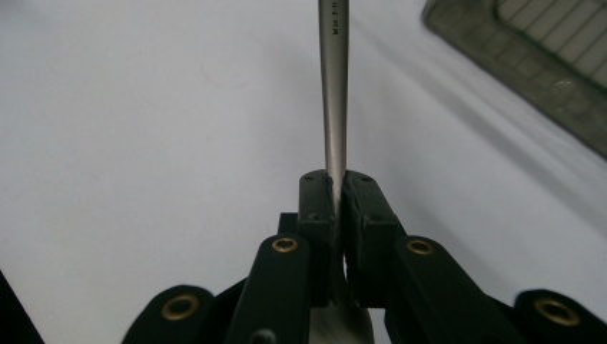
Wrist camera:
For this image, is the camera closer to the spot at pixel (384, 66) or not, when compared with the metal utensil near (332, 86)?
a: No b: Yes
Answer: a
Give the 3D distance separating the metal utensil near (332, 86) and the spot at pixel (557, 283).
a: 14.0 cm b: 26.1 cm
Answer: a
Depth to the spot at pixel (557, 283), please.
a: 23.6 cm b: 14.0 cm
Answer: b
For this image, determine the depth of the spot at pixel (587, 162).
a: 9.0 cm b: 26.0 cm c: 5.3 cm d: 15.3 cm
Answer: d
For this image, determine the depth of the spot at pixel (543, 212).
a: 1.8 cm b: 14.8 cm c: 7.3 cm d: 3.6 cm
Answer: b
If I'm looking through this camera, how far away is the spot at pixel (255, 73)?
a: 18.2 cm b: 32.0 cm c: 56.1 cm d: 10.4 cm
Answer: a
What distance separates the spot at pixel (352, 131) from the camera?
a: 33.8 cm b: 48.0 cm c: 16.8 cm d: 23.8 cm
Answer: c
